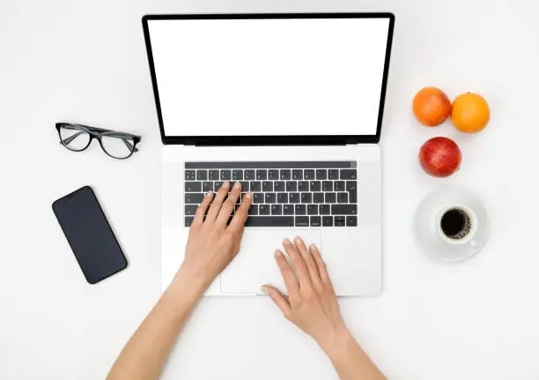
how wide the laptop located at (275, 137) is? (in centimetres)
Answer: ~35.8 centimetres
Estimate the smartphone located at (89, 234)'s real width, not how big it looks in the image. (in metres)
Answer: ~0.070 metres
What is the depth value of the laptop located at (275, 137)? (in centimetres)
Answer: ~112.6 centimetres
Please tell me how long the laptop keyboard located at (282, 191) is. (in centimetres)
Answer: ~26.9 centimetres
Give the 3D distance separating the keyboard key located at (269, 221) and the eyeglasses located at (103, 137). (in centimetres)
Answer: ~29.9 centimetres
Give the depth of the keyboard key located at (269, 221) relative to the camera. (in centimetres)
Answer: ~113.3 centimetres
